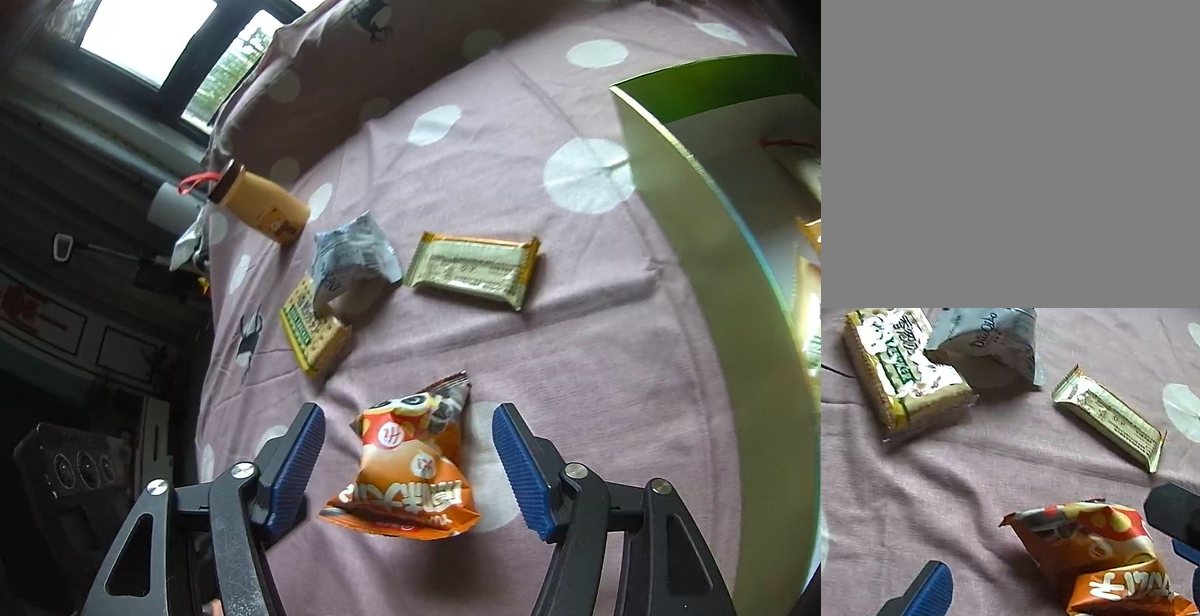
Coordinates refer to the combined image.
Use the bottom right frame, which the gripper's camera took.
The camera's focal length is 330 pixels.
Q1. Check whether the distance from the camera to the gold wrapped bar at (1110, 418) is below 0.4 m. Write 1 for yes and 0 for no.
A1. 1

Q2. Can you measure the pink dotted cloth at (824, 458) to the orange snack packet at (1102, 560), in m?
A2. about 0.156 m

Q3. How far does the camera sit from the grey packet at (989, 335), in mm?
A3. about 201 mm

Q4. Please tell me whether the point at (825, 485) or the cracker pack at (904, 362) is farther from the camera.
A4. the cracker pack at (904, 362)

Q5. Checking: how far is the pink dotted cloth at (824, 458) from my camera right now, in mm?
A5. about 163 mm

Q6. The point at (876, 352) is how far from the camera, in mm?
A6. about 187 mm

